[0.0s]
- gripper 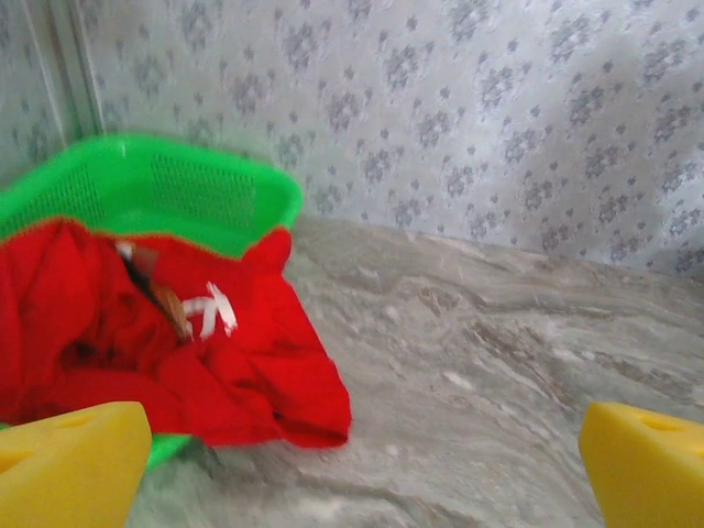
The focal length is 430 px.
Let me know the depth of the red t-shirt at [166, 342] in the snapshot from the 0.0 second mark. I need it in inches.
14.3
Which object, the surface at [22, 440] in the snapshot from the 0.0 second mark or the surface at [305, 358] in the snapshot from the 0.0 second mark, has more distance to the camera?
surface at [305, 358] in the snapshot from the 0.0 second mark
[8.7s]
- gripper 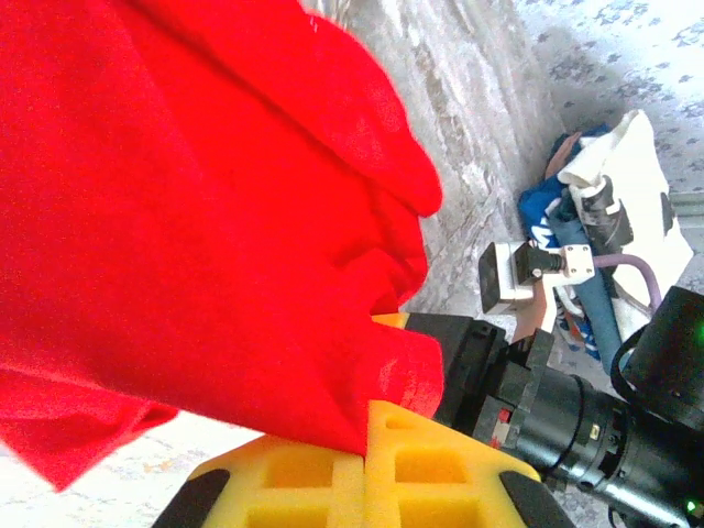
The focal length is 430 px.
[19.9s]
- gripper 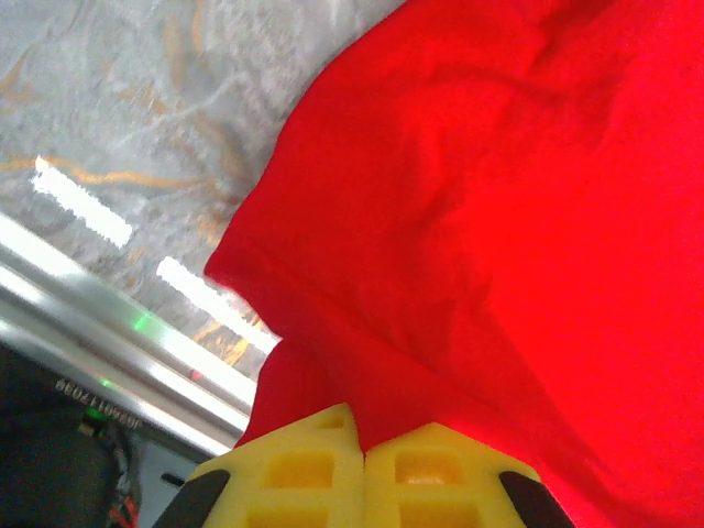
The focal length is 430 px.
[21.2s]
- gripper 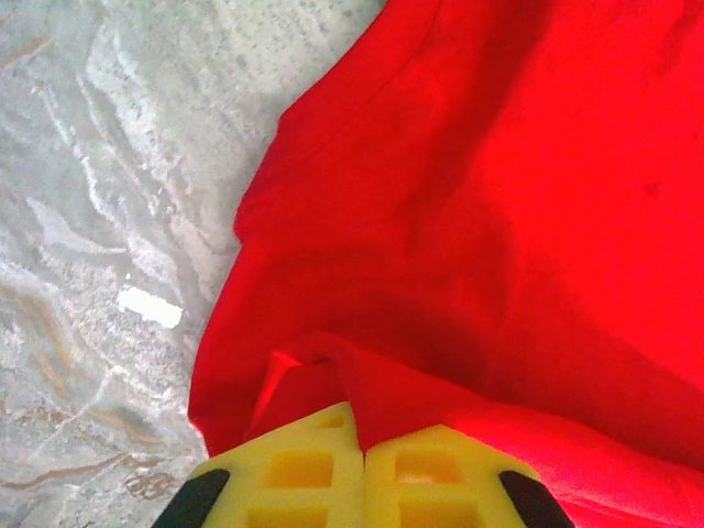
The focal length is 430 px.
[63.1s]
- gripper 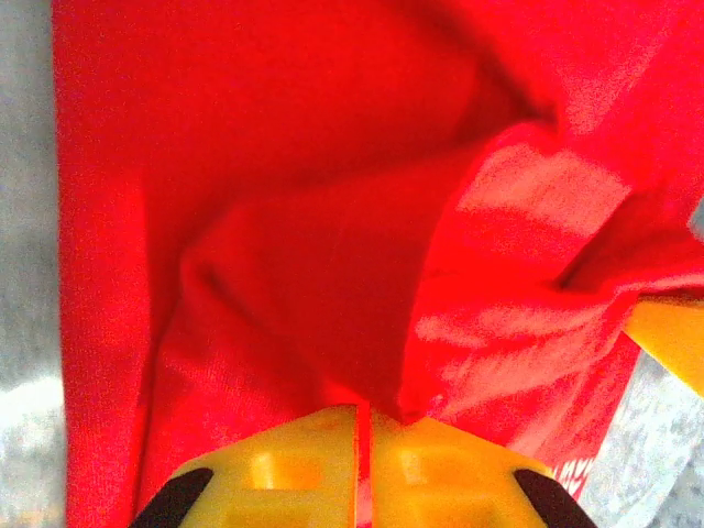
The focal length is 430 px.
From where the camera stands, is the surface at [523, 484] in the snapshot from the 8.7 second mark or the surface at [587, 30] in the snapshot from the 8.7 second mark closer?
surface at [523, 484] in the snapshot from the 8.7 second mark
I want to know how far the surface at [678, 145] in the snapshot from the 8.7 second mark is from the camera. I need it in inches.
23.5
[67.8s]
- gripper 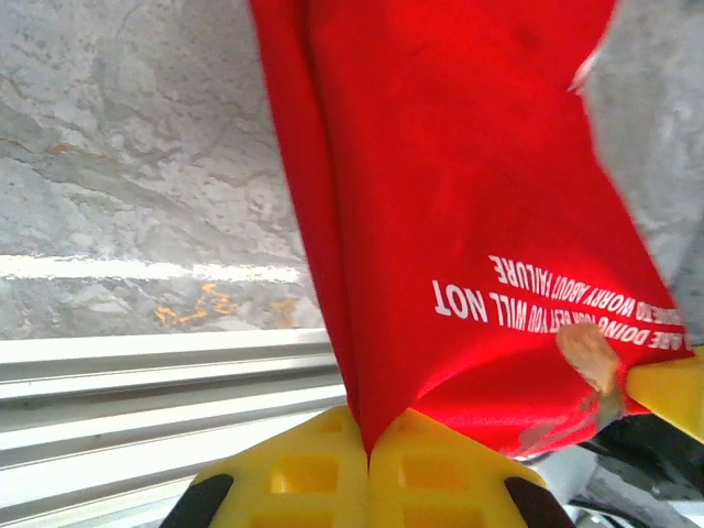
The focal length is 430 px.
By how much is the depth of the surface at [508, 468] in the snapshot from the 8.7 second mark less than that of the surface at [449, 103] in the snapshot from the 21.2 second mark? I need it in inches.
4.4
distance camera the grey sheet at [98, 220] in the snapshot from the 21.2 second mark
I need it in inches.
6.5
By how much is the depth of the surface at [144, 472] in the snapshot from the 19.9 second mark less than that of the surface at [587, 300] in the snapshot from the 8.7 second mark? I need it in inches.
10.9
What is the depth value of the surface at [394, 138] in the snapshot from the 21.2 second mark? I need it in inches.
6.9
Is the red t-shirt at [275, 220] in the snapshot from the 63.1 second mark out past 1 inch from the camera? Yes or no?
yes
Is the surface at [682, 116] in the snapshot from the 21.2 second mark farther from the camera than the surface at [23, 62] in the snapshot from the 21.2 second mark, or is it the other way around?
surface at [682, 116] in the snapshot from the 21.2 second mark
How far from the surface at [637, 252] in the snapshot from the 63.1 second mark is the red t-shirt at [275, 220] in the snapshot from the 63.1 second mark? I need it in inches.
5.1
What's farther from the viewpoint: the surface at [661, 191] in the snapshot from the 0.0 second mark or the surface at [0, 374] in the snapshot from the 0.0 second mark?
surface at [661, 191] in the snapshot from the 0.0 second mark
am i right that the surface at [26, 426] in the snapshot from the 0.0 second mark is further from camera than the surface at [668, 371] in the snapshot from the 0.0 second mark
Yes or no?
no
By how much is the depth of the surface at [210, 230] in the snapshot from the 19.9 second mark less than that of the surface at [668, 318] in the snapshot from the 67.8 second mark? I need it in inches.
1.1
